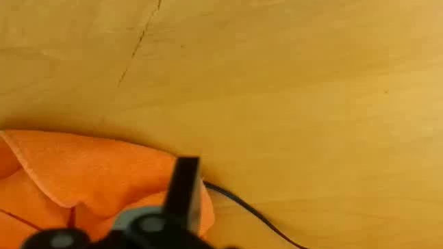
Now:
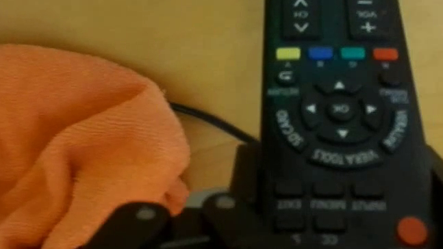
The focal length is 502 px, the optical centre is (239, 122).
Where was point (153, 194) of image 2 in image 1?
hidden
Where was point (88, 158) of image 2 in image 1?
hidden
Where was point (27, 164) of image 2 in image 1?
[116, 210]
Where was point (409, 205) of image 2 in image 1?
moved
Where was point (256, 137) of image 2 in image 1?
[252, 205]
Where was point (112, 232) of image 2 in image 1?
on the gripper
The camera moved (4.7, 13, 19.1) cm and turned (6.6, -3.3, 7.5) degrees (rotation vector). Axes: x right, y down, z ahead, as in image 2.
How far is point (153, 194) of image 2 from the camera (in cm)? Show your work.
In image 1: hidden, so can't triangulate
Depth ≈ 26.4 cm
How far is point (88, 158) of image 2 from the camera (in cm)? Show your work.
In image 1: hidden, so can't triangulate
Depth ≈ 27.2 cm
